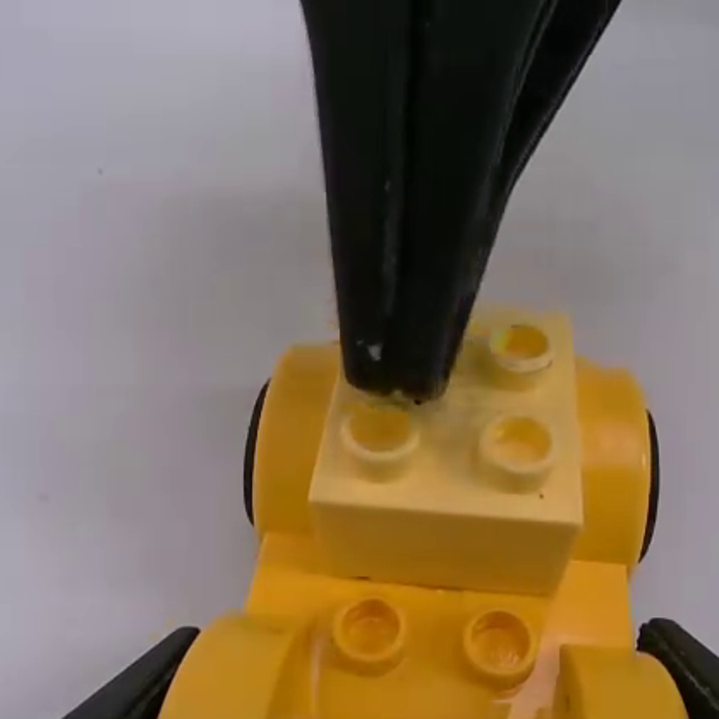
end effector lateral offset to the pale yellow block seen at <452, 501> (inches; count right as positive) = +0.1
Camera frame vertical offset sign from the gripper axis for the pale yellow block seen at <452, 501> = up
